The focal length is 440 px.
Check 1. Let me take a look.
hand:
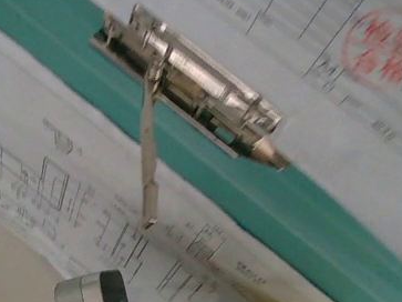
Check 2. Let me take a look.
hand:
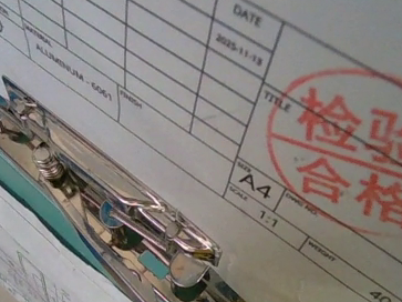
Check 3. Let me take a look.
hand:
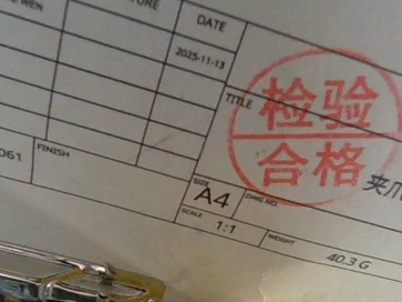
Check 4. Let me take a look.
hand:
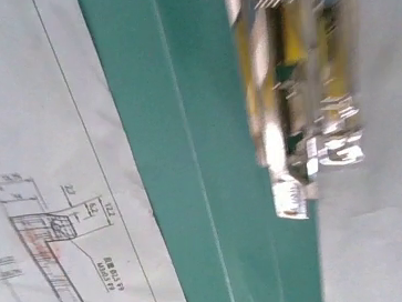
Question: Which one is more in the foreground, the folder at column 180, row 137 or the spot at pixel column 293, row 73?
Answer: The spot at pixel column 293, row 73

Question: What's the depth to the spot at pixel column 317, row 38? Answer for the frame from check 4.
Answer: 10.9 centimeters

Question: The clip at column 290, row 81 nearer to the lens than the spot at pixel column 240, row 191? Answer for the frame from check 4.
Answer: Yes

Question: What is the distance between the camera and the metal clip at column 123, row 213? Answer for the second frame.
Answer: 11.6 centimeters

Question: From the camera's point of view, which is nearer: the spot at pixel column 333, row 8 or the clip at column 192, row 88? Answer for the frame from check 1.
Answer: The spot at pixel column 333, row 8

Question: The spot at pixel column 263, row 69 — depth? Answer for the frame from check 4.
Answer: 11.5 centimeters

